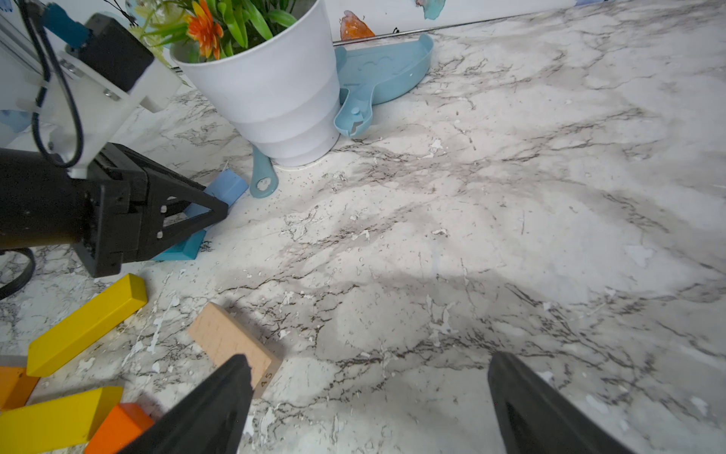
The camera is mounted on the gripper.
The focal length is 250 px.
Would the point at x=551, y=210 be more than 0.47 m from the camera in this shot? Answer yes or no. no
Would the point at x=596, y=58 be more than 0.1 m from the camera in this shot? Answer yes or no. yes
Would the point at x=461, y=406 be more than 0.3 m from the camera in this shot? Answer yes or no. no
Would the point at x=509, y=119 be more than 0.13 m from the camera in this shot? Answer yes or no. yes
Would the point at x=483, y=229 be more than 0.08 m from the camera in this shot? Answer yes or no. yes
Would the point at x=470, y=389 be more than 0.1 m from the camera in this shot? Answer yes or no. yes
